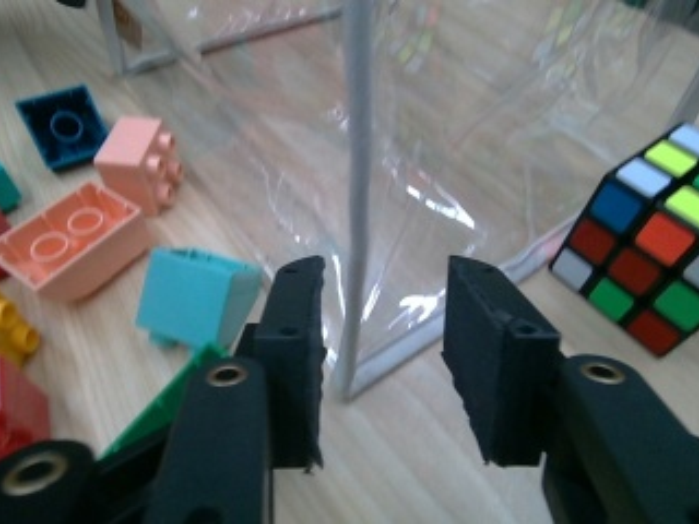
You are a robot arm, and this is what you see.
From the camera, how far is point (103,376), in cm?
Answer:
16.8
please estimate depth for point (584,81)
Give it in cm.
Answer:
31.2
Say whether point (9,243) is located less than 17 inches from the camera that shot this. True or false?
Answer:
true
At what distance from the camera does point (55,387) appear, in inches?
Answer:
6.5
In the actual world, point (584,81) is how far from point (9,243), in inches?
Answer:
13.0
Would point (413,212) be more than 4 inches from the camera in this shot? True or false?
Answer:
true
